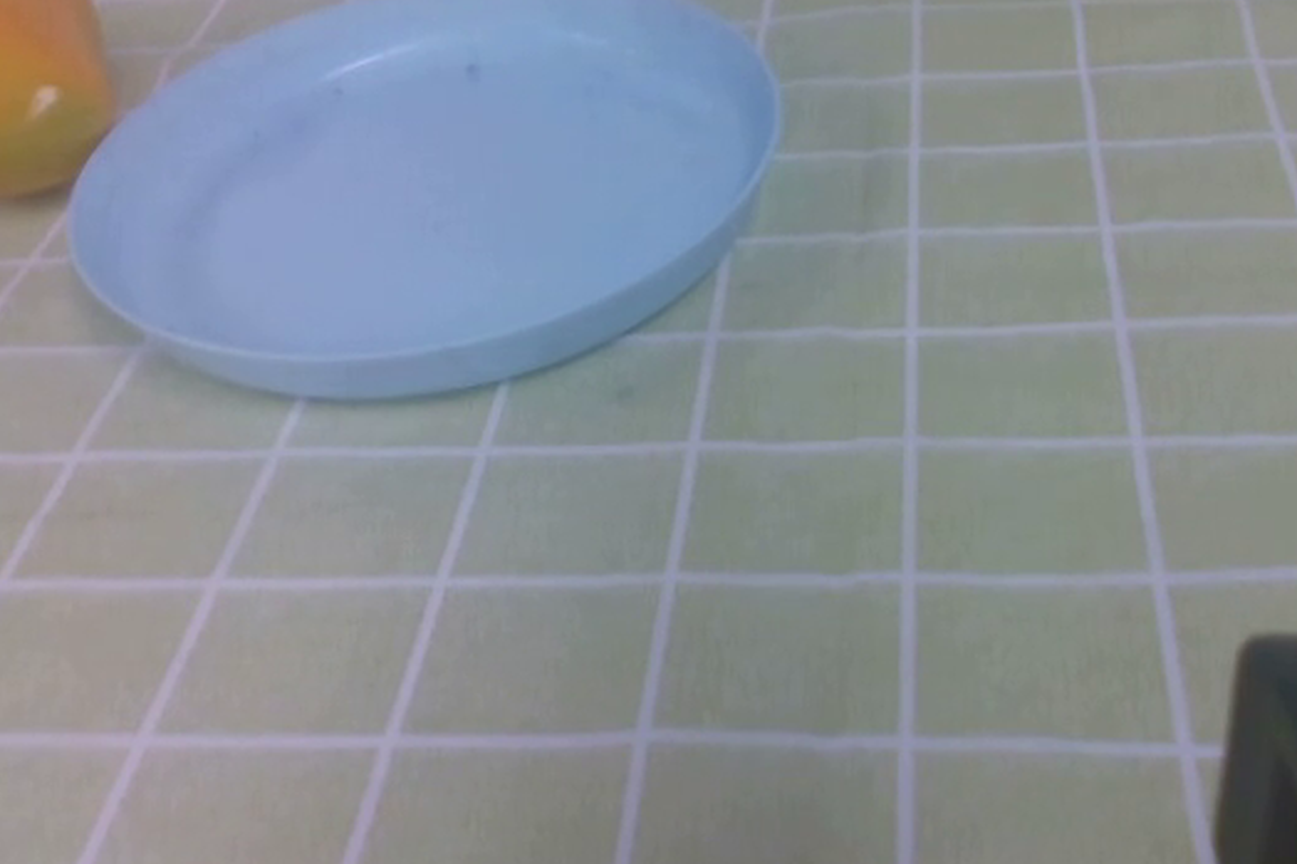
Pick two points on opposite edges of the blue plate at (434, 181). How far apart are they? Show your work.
Actual size ≈ 19.1 cm
Edges: (72, 262), (781, 120)
Size in the image = sqrt((781 - 72)^2 + (262 - 120)^2) = 723 px
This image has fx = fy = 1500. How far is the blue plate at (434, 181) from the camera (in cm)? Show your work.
Depth = focal length * actual size / size in the image = 1500 * 19.1 / 723 = 39.6 cm
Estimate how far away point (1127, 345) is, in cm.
36.0
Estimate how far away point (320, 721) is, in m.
0.295
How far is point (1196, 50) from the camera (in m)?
0.462
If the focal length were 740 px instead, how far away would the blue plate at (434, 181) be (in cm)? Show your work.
Depth = focal length * actual size / size in the image = 740 * 19.1 / 723 = 19.5 cm
